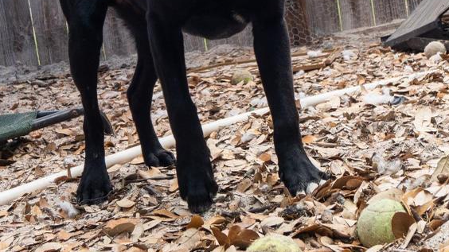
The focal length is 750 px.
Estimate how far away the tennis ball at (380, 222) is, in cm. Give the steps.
Endpoints: (356, 222), (412, 222)
Real size ≈ 13.1 cm
Size in pixels = 412 - 356 = 56 px
Depth = focal length * real size / size in pixels = 750 * 13.1 / 56 = 175.4 cm
